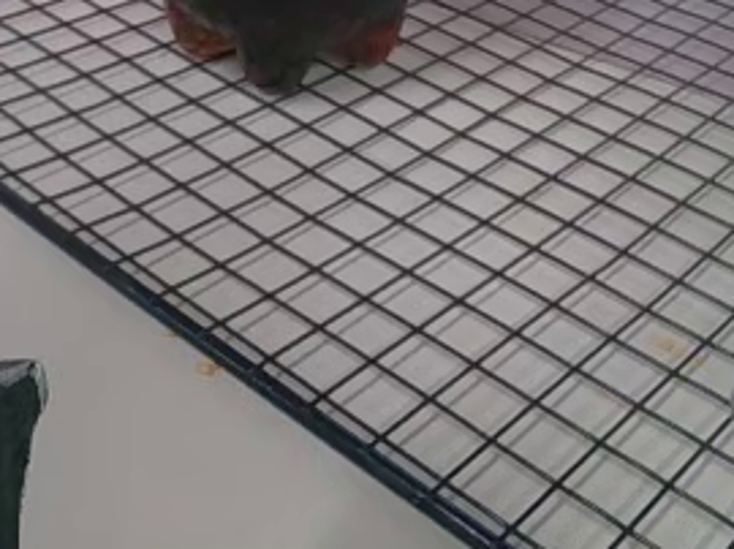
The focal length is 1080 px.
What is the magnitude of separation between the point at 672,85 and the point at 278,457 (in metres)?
0.171

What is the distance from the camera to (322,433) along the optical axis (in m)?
0.174

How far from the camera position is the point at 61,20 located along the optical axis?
28.1 cm

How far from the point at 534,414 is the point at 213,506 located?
0.058 m

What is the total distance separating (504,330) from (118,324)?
0.071m

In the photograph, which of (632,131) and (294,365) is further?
(632,131)

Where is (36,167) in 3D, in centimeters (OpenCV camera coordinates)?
(-7.1, -2.3, 22.7)

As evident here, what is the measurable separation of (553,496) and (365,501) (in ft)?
0.098

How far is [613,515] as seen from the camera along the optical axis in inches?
6.61

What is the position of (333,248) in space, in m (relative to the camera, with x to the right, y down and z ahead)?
(-0.007, -0.005, 0.216)

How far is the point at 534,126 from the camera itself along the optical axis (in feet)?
0.865

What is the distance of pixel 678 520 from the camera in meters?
0.169

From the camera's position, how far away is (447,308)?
204 mm

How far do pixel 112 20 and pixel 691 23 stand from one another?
6.64 inches

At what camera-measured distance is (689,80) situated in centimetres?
29.2

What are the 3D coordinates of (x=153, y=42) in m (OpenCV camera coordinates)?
(-0.056, -0.061, 0.278)

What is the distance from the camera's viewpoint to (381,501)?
16.6 centimetres

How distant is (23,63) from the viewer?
261 millimetres

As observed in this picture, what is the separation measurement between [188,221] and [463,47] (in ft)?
0.360
